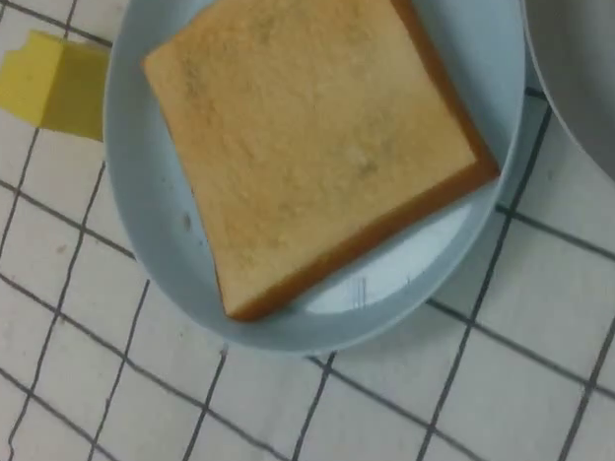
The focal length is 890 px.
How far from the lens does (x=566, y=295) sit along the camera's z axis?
0.942 feet

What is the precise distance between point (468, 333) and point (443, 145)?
2.60 inches

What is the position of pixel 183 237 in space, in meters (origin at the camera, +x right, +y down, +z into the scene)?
(-0.050, 0.003, 0.384)

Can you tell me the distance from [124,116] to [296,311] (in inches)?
4.53

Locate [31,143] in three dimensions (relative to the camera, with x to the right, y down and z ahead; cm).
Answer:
(-12.9, -4.0, 45.6)

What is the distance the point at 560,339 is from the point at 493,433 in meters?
0.04

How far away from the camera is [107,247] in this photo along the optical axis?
418 millimetres

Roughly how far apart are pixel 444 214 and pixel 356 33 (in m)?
0.07

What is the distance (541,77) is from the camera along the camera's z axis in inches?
11.03

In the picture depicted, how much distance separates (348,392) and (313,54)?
0.12 m

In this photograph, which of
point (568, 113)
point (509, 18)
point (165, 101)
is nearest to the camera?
point (568, 113)

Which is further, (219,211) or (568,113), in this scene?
(219,211)

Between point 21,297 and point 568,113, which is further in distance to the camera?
point 21,297

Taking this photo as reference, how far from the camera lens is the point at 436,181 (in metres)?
0.30

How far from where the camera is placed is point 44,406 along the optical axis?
429 millimetres

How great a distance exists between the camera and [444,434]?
1.011 ft

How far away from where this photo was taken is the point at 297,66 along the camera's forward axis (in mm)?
340

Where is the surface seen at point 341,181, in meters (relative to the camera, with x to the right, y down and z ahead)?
(0.012, -0.017, 0.322)

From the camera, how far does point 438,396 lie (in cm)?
31.1

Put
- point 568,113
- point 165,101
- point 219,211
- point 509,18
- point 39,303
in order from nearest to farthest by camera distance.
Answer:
point 568,113 < point 509,18 < point 219,211 < point 165,101 < point 39,303

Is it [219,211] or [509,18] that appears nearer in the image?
[509,18]

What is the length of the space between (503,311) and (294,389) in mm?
94

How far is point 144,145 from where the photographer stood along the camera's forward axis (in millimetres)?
395
